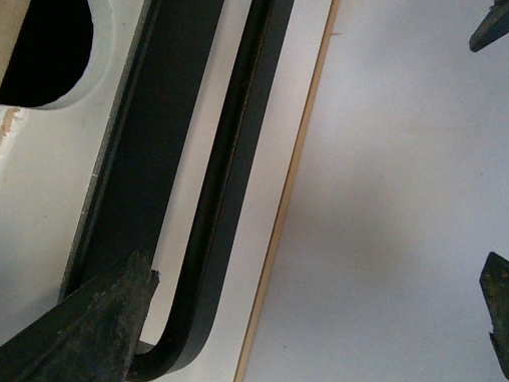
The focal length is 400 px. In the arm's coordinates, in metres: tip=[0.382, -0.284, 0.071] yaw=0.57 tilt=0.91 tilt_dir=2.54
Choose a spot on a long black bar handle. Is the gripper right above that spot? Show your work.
Long black bar handle: at (221, 173)
Where the gripper would land: (398, 296)
Gap right in the image ≈ -0.018 m
Gap up in the image ≈ 0.025 m
Image right, in the arm's axes = (cos(yaw), sin(yaw)) = (cos(0.57), sin(0.57)) = (0.842, 0.540)
Image up, in the arm's axes = (-sin(yaw), cos(yaw)) = (-0.540, 0.842)
Move = gap right × image right + gap up × image up = -0.018 × (0.842, 0.540) + 0.025 × (-0.540, 0.842) = (-0.029, 0.011) m
New position = tip + move = (0.382, -0.284) + (-0.029, 0.011) = (0.353, -0.273) m
Distance to move = √((-0.029)² + 0.011²) = 0.031 m
Lined up (within 0.02 m)? 0.031 ≥ 0.02, so no
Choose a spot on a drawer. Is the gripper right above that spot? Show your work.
Drawer: at (276, 134)
Where the gripper would land: (398, 296)
Gap right in the image ≈ -0.057 m
Gap up in the image ≈ 0.091 m
Image right, in the arm's axes = (cos(yaw), sin(yaw)) = (cos(0.57), sin(0.57)) = (0.842, 0.540)
Image up, in the arm's axes = (-sin(yaw), cos(yaw)) = (-0.540, 0.842)
Move = gap right × image right + gap up × image up = -0.057 × (0.842, 0.540) + 0.091 × (-0.540, 0.842) = (-0.097, 0.046) m
New position = tip + move = (0.382, -0.284) + (-0.097, 0.046) = (0.285, -0.238) m
Distance to move = √((-0.097)² + 0.046²) = 0.107 m
Lined up (within 0.02 m)? 0.107 ≥ 0.02, so no
